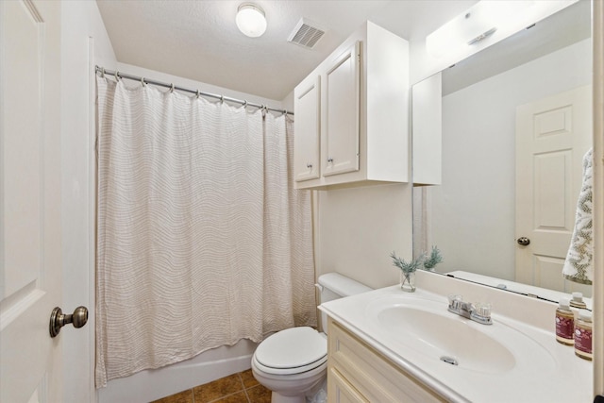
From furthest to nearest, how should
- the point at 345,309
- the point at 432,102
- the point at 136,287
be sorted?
the point at 136,287, the point at 432,102, the point at 345,309

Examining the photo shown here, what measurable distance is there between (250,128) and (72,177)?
1.15 meters

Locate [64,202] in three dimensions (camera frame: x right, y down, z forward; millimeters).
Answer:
(-919, 4, 956)

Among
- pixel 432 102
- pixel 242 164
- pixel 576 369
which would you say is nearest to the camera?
pixel 576 369

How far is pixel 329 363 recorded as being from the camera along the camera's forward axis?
1000 millimetres

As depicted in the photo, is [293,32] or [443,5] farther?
[293,32]

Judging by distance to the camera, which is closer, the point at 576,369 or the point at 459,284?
the point at 576,369

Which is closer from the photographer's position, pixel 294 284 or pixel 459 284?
pixel 459 284

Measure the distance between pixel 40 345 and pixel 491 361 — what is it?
3.83ft

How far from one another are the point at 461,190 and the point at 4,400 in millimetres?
1381

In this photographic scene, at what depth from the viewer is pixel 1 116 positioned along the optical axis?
396 millimetres

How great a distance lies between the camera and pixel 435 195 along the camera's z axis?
117cm

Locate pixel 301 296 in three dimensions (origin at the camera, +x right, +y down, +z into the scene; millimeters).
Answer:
(-4, 809, 2096)

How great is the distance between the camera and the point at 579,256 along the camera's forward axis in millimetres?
685

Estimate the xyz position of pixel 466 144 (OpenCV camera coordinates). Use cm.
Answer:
(70, -24, 105)

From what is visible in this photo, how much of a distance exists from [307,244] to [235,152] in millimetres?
957

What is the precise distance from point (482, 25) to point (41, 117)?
4.79ft

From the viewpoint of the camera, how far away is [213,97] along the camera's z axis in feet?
6.12

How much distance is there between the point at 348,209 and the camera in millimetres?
1714

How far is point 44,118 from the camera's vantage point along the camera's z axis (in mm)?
556

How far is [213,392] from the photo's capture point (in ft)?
5.50

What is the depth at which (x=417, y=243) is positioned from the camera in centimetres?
123

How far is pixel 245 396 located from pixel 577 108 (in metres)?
2.18
